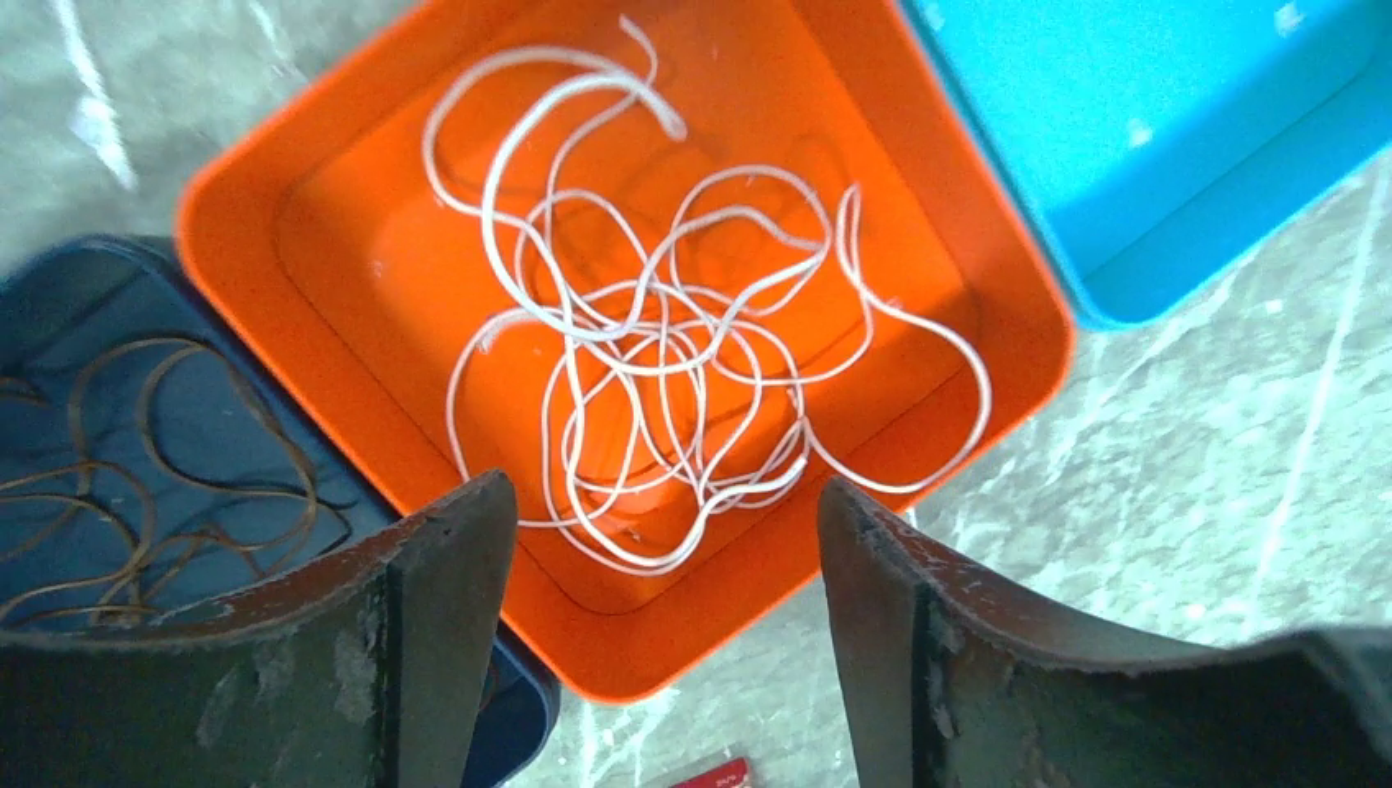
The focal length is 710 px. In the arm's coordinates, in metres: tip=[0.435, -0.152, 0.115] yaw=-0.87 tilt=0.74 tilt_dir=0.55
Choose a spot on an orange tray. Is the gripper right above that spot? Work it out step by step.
Orange tray: at (335, 263)
Spot straight below the gripper: (638, 406)
Offset right in the image ≈ -0.096 m
Offset up in the image ≈ 0.047 m
Image right, in the arm's axes = (cos(yaw), sin(yaw)) = (cos(-0.87), sin(-0.87)) = (0.645, -0.764)
Image up, in the arm's axes = (-sin(yaw), cos(yaw)) = (0.764, 0.645)
Move = offset right · image right + offset up · image up = -0.096 · (0.645, -0.764) + 0.047 · (0.764, 0.645) = (-0.026, 0.104) m
Goal = tip + move = (0.435, -0.152) + (-0.026, 0.104) = (0.409, -0.048) m
Distance to move = √((-0.026)² + 0.104²) = 0.107 m
Lined up (within 0.02 m)? 0.107 ≥ 0.02, so no
